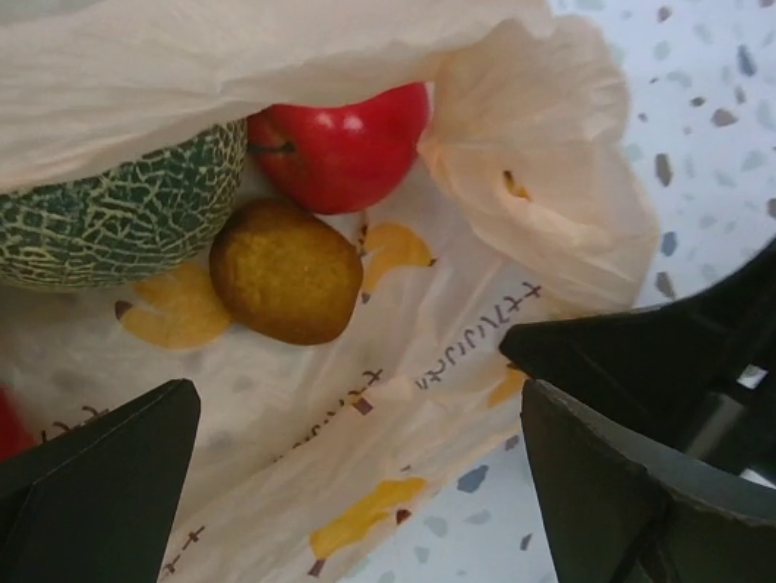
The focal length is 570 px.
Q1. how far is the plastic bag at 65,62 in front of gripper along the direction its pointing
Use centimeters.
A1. ~3.2 cm

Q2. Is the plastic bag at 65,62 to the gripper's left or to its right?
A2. left

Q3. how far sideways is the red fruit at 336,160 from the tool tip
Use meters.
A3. left 0.012 m

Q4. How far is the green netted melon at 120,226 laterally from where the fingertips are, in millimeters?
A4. left 69 mm

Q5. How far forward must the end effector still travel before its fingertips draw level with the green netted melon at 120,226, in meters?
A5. ~0.045 m

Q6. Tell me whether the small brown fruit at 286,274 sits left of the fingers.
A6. yes

